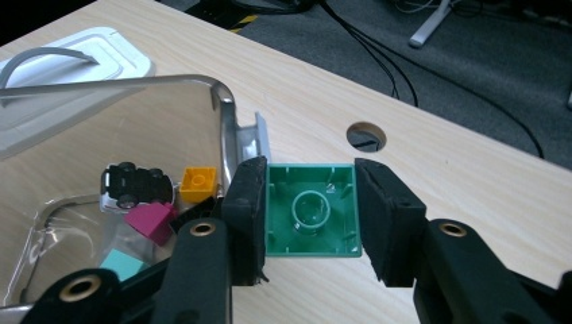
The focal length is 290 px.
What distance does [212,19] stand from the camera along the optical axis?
161.5 cm

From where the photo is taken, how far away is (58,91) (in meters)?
0.221

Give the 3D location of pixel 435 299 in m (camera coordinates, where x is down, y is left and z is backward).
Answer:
(0.031, -0.034, -0.066)

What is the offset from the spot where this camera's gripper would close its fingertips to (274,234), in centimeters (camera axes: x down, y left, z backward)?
(1.7, 1.2, 1.8)

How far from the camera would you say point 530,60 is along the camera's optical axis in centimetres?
149.4

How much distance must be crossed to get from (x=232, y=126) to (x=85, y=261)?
0.676ft

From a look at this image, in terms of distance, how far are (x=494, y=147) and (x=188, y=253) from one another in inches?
16.19

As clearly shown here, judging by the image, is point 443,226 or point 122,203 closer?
point 443,226

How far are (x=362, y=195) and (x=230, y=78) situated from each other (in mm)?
371

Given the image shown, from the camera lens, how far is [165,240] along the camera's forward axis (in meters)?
0.279

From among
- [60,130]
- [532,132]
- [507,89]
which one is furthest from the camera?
[507,89]

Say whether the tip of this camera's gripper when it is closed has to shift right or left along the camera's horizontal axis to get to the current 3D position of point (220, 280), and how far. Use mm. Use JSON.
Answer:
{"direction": "left", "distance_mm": 21}

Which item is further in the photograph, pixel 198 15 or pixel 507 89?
pixel 198 15

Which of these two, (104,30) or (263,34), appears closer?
(104,30)

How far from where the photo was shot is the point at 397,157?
0.350m

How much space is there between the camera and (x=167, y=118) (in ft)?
0.847

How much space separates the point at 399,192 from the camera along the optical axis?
7.7 cm

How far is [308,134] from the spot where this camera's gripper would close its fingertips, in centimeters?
25.8

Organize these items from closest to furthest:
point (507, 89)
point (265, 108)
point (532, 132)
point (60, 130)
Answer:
point (60, 130), point (265, 108), point (532, 132), point (507, 89)

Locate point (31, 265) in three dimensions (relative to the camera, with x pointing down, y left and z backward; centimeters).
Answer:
(9.6, 23.7, -27.2)

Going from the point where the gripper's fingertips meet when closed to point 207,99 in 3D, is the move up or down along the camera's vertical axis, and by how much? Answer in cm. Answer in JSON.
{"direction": "up", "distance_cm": 5.7}

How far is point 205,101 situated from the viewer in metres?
0.240

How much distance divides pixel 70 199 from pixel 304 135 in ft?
0.877

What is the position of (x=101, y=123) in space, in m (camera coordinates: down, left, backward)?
(-0.034, 0.163, -0.258)

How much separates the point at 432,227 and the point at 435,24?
1868 millimetres

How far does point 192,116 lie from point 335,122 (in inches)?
7.52

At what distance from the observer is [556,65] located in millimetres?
1477
